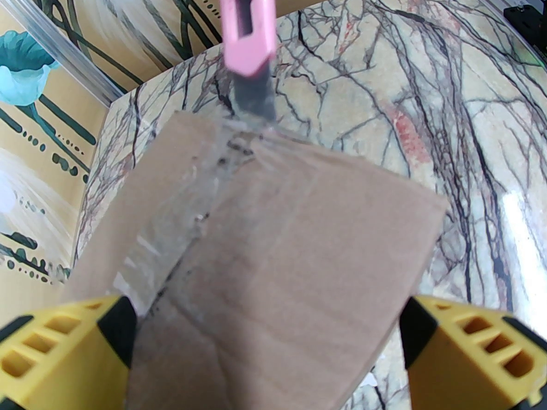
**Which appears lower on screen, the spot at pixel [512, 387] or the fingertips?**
The spot at pixel [512, 387] is lower in the image.

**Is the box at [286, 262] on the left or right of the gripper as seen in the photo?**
It's right for the box at [286, 262].

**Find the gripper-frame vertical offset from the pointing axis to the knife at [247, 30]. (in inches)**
You'd move 3 inches up.

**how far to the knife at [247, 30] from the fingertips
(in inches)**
About 4 inches.

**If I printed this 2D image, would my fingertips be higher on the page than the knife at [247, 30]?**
No.

